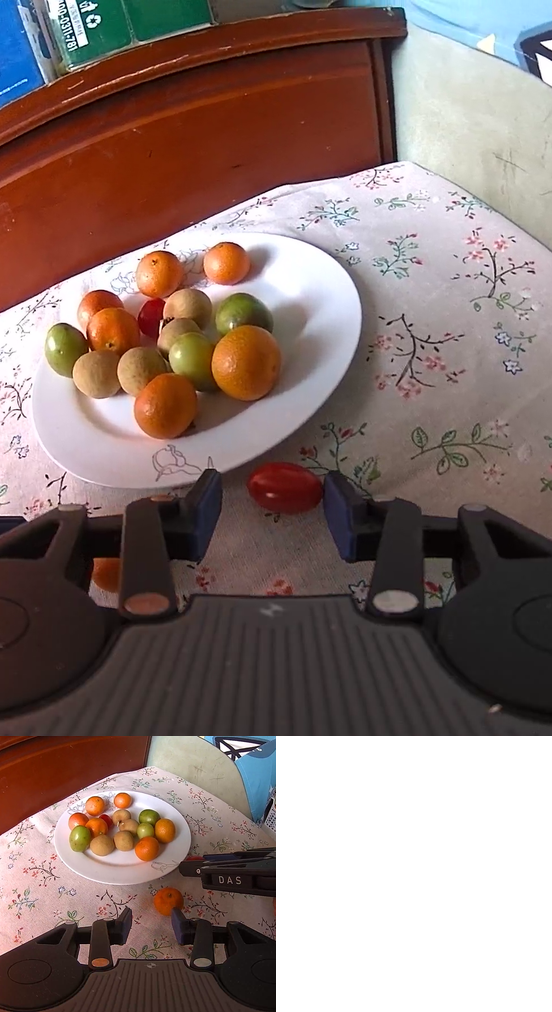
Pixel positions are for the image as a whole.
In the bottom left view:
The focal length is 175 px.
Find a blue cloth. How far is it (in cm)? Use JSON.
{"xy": [257, 755], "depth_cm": 24.2}
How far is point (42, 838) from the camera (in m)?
0.226
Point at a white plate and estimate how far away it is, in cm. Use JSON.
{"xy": [182, 835], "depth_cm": 25.6}
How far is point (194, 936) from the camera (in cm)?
9.7
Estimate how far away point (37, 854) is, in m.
0.207
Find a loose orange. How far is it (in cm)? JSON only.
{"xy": [168, 901], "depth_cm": 17.8}
